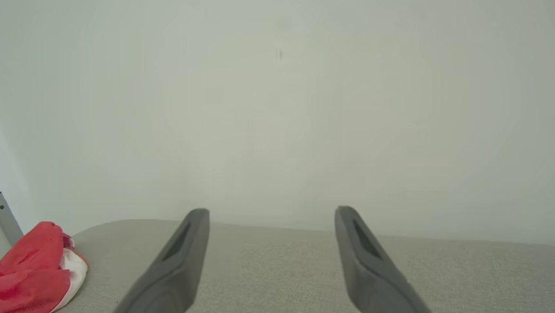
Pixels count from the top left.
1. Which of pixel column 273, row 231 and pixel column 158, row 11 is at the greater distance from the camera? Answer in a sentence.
Ranking pixel column 273, row 231 and pixel column 158, row 11 by depth, the farther comes out as pixel column 158, row 11.
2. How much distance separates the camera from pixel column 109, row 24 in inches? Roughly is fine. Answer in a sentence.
From where the picture was taken, pixel column 109, row 24 is about 27 inches away.
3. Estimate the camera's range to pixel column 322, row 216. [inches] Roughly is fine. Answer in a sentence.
From the viewpoint of this photo, pixel column 322, row 216 is 23 inches away.
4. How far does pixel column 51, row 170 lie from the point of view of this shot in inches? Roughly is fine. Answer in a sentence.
The photo places pixel column 51, row 170 at a depth of 36 inches.
